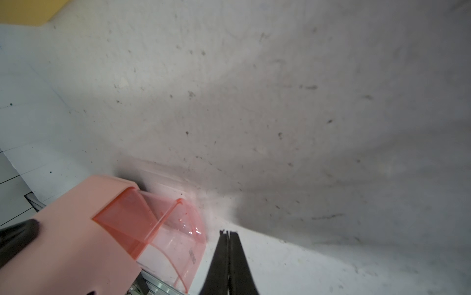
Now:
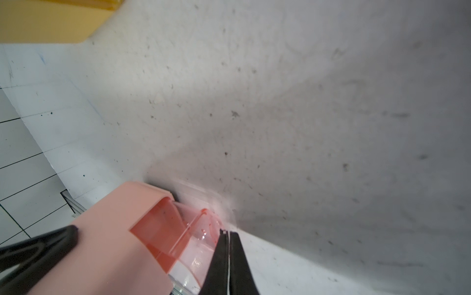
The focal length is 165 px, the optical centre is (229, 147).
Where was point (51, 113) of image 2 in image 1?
[11, 104]
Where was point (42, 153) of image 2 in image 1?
[2, 151]
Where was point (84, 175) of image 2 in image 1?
[50, 171]
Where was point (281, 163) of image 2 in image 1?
[233, 138]
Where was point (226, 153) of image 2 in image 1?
[187, 133]
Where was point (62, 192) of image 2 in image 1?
[26, 195]
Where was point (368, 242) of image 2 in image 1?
[304, 201]
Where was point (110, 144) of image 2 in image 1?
[77, 134]
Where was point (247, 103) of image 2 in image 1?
[200, 83]
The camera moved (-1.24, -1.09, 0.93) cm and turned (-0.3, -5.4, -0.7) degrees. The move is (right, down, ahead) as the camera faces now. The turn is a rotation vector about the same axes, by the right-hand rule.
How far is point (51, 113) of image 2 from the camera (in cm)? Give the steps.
In image 1: (11, 104)
Lens distortion: small
With the camera's turn undone = (11, 104) rotated by (0.3, 5.4, 0.7) degrees = (49, 105)
Parallax in y = 105 - 113 = -8 px, too small to triangulate
Estimated depth ≈ 20.1 cm
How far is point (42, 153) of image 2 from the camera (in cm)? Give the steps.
In image 1: (2, 151)
Lens distortion: small
With the camera's turn undone = (2, 151) rotated by (0.3, 5.4, 0.7) degrees = (42, 147)
Parallax in y = 147 - 153 = -6 px, too small to triangulate
Estimated depth ≈ 39.8 cm
